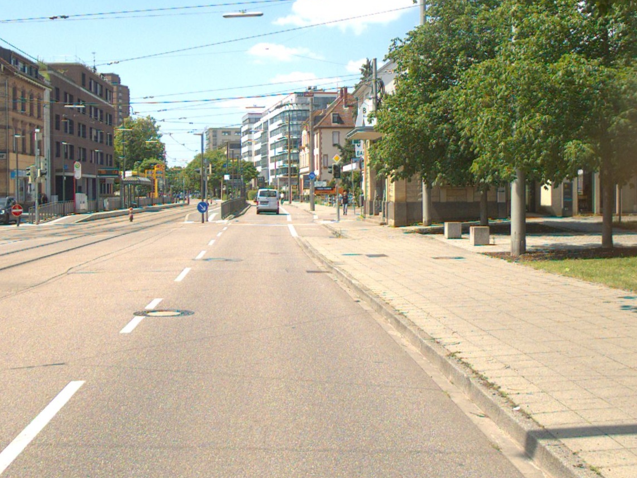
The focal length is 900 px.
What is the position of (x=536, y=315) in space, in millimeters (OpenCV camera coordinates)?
(2544, 851, 10673)

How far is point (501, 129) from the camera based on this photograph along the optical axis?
2330cm

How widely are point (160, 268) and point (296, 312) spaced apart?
790cm

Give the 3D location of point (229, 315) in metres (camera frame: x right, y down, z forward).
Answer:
(-1.15, 0.94, 11.76)

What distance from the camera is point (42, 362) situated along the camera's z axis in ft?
27.3

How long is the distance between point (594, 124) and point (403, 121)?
12.6 meters

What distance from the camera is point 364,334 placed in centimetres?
1046

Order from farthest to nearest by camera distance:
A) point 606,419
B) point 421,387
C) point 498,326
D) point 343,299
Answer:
1. point 343,299
2. point 498,326
3. point 421,387
4. point 606,419

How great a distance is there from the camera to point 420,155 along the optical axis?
107 feet

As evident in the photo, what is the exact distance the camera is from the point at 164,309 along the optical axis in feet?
40.6

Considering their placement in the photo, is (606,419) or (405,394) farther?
(405,394)

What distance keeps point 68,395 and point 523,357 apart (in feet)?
12.7

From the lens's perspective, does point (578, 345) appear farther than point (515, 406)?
Yes

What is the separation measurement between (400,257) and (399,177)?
1331cm

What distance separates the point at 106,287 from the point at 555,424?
11.2 metres

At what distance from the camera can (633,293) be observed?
12.4m

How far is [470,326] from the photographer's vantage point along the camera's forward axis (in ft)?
32.8

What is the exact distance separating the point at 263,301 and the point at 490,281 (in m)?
3.86

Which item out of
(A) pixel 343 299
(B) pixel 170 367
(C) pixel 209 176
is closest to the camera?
(B) pixel 170 367

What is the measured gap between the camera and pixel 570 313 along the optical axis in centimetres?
1063

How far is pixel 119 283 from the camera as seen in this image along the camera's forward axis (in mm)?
16211

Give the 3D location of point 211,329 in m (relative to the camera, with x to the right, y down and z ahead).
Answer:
(-1.25, 1.00, 10.53)

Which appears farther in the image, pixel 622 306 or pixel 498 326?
pixel 622 306
